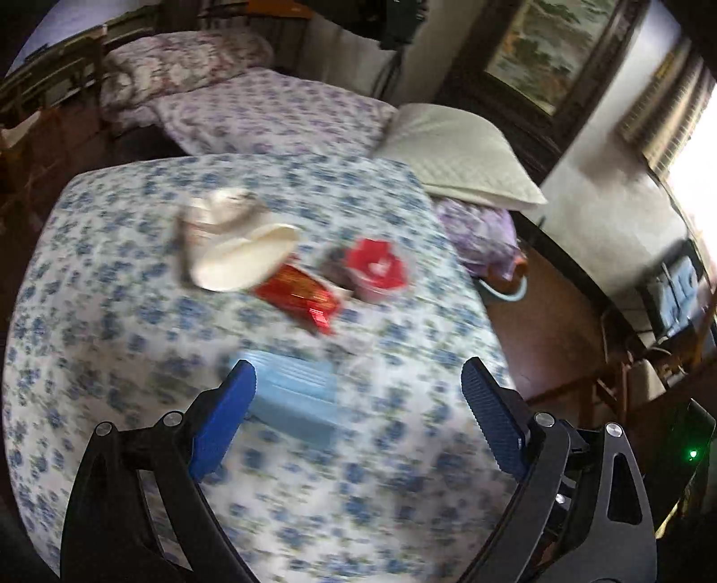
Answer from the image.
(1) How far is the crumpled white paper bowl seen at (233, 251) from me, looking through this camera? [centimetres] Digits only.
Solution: 16.9
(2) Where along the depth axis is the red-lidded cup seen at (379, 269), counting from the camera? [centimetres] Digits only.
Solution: 21.1
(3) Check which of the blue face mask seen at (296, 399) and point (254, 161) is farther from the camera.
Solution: point (254, 161)
